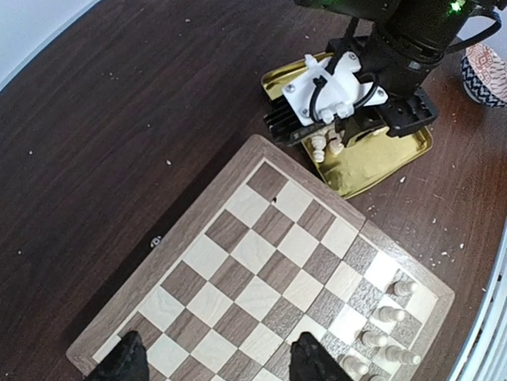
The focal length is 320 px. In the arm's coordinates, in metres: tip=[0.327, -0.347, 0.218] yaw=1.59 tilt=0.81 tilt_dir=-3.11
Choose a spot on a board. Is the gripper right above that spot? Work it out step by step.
Board: pixel (270, 259)
Spot straight below the gripper: (221, 322)
Gap right in the image ≈ 0.043 m
Gap up in the image ≈ 0.055 m
Image right, in the arm's axes = (cos(yaw), sin(yaw)) = (cos(1.59), sin(1.59)) = (-0.019, 1.000)
Image up, in the arm's axes = (-sin(yaw), cos(yaw)) = (-1.000, -0.019)
Move = gap right × image right + gap up × image up = 0.043 × (-0.019, 1.000) + 0.055 × (-1.000, -0.019) = (-0.056, 0.042) m
New position = tip + move = (0.327, -0.347) + (-0.056, 0.042) = (0.271, -0.305) m
Distance to move = √((-0.056)² + 0.042²) = 0.070 m
Lined up (within 0.02 m)? 0.070 ≥ 0.02, so no
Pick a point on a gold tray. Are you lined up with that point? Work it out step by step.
Gold tray: pixel (351, 171)
Spot straight below the gripper: (221, 322)
Gap right in the image ≈ 0.145 m
Gap up in the image ≈ 0.152 m
Image right, in the arm's axes = (cos(yaw), sin(yaw)) = (cos(1.59), sin(1.59)) = (-0.019, 1.000)
Image up, in the arm's axes = (-sin(yaw), cos(yaw)) = (-1.000, -0.019)
Move = gap right × image right + gap up × image up = 0.145 × (-0.019, 1.000) + 0.152 × (-1.000, -0.019) = (-0.155, 0.142) m
New position = tip + move = (0.327, -0.347) + (-0.155, 0.142) = (0.172, -0.205) m
Distance to move = √((-0.155)² + 0.142²) = 0.210 m
Lined up (within 0.02 m)? 0.210 ≥ 0.02, so no
